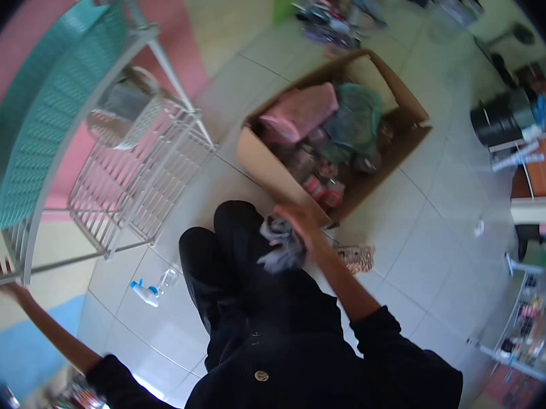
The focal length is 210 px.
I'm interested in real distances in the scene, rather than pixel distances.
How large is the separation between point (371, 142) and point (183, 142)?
1.962 ft

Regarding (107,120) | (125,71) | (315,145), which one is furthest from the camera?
(315,145)

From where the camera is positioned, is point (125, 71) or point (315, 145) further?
point (315, 145)

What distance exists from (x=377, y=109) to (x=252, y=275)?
577 mm

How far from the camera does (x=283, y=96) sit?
0.518 metres

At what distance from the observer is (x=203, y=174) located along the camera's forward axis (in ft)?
2.153

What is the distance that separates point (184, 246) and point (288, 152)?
1.299 ft

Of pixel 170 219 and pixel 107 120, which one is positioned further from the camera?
pixel 170 219

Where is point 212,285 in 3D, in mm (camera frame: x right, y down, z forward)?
(-145, 194, 466)

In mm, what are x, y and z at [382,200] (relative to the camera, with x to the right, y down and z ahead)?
(430, -17, 743)

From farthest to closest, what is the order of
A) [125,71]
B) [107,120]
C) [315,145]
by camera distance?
[315,145], [107,120], [125,71]

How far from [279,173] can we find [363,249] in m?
0.437

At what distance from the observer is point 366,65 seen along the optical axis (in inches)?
20.98

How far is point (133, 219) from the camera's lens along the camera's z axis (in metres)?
0.611

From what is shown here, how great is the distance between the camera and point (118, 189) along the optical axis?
0.383 metres

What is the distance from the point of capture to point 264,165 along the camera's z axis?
20.05 inches

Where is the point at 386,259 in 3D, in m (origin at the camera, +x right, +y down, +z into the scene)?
(0.454, 0.215, 0.728)

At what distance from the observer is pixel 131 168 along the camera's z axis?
15.27 inches

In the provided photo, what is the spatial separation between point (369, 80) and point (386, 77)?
67mm

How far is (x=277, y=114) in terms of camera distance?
47.5 centimetres

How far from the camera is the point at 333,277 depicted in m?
0.319

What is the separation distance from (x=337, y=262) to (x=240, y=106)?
2.121 ft
